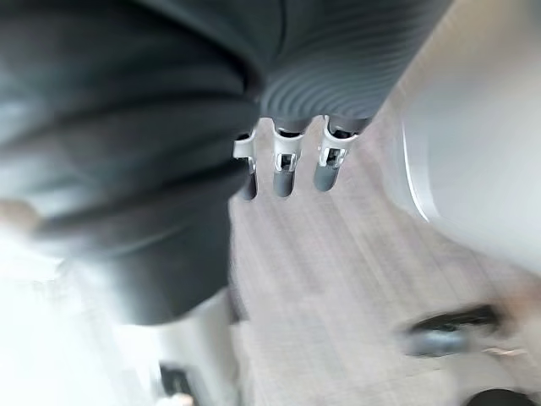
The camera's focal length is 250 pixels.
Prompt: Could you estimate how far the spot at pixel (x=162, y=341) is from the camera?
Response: 2.6 inches

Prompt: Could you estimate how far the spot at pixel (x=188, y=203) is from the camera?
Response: 2.3 inches

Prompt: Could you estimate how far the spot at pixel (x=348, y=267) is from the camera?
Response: 22.0 inches

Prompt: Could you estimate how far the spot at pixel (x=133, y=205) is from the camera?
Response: 2.1 inches

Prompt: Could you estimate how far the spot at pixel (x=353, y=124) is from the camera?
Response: 4.8 inches

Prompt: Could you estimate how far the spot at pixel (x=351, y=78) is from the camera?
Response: 3.0 inches

